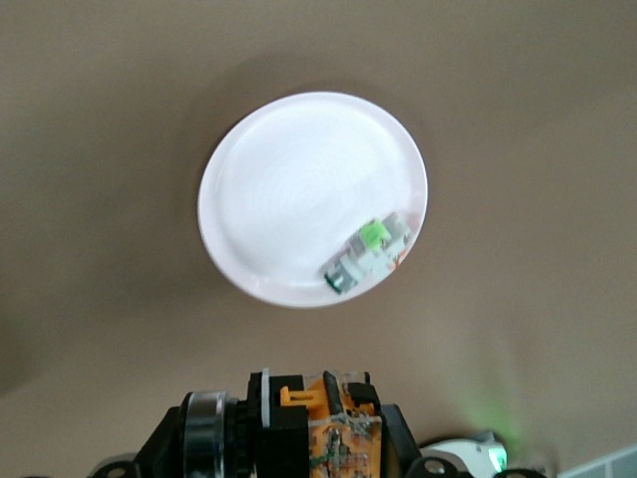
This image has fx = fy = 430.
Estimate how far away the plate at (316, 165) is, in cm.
34.9
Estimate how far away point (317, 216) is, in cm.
36.1
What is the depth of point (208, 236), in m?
0.35
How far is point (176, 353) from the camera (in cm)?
42.0
